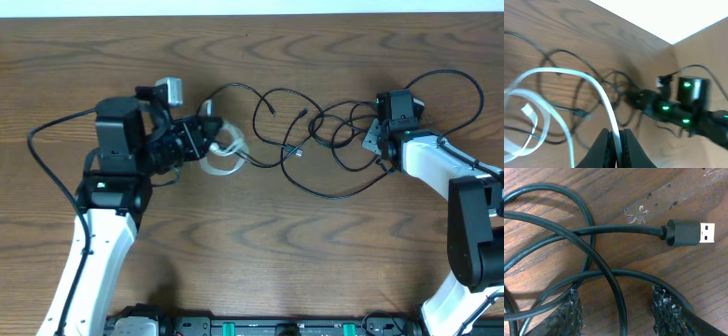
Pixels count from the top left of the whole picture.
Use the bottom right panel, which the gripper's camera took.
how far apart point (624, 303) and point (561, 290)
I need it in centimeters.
4.3 cm
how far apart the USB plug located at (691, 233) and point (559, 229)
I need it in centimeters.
8.1 cm
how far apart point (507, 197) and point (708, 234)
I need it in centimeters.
14.0 cm
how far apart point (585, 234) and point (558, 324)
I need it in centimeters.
5.5 cm
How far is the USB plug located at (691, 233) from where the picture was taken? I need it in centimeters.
9.1 cm
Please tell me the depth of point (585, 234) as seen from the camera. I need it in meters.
0.099 m
